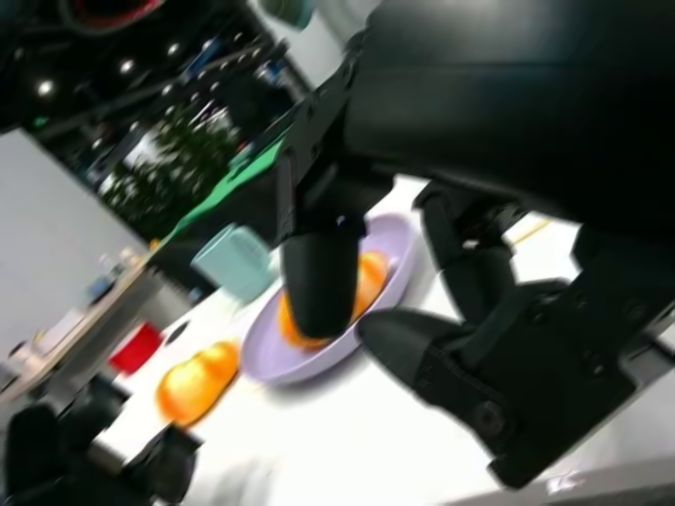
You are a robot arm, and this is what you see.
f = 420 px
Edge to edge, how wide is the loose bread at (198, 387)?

0.053 m

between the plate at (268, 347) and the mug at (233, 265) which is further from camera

the mug

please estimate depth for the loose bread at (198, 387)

The loose bread at (198, 387) sits about 0.393 m away.

